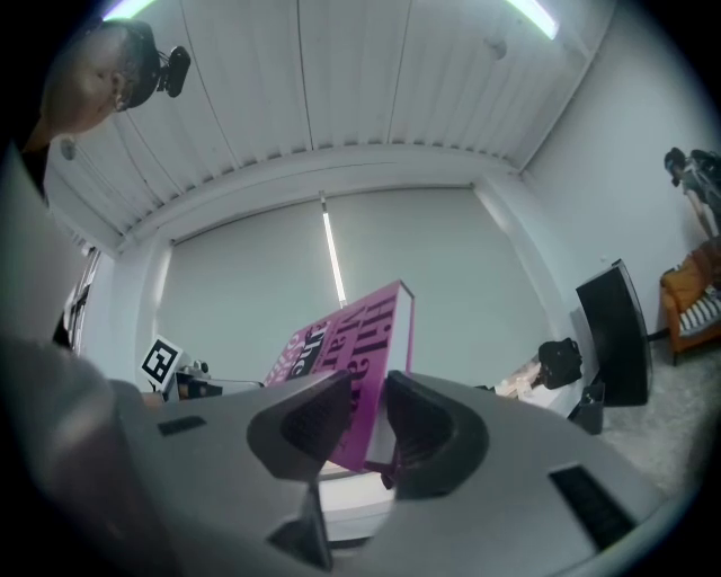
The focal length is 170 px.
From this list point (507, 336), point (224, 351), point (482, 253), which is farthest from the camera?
point (482, 253)

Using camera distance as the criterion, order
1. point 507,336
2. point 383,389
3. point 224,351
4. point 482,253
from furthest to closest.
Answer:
point 482,253 → point 507,336 → point 224,351 → point 383,389

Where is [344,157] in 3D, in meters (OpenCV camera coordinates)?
(-0.211, -1.278, 1.429)

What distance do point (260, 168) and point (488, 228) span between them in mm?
2488

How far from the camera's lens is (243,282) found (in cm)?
103.9

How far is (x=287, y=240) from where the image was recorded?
3.937ft

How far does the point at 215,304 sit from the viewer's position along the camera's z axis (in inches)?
37.51

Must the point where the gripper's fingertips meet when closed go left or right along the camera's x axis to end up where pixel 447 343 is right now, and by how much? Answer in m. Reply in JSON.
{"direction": "right", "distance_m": 0.583}

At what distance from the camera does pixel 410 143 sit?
4.881 ft

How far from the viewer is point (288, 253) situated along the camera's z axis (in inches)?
45.96

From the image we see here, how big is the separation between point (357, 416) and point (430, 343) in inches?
44.08

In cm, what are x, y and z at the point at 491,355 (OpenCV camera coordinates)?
(97.7, 53.3, 108.7)

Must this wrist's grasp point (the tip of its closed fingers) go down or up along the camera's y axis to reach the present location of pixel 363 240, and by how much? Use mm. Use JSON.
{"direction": "up", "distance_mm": 415}

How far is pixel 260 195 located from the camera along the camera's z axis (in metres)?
1.291

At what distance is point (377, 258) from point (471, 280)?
0.814 metres

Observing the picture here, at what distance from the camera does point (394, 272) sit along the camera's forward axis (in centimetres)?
123.9

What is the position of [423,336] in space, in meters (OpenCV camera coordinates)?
(0.388, 0.335, 1.091)

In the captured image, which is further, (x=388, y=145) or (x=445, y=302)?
(x=388, y=145)

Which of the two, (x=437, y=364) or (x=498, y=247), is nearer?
(x=437, y=364)

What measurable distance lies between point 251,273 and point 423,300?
1240mm

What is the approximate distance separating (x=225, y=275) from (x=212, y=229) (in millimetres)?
556

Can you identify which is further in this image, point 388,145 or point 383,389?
point 388,145

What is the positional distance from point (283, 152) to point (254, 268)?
1.322m

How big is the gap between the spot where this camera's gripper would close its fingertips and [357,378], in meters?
0.015

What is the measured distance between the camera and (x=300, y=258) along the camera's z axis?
45.91 inches

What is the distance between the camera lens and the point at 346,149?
1.451 m

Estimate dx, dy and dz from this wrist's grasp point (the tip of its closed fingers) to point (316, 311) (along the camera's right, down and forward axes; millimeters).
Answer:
(-311, 106, 953)
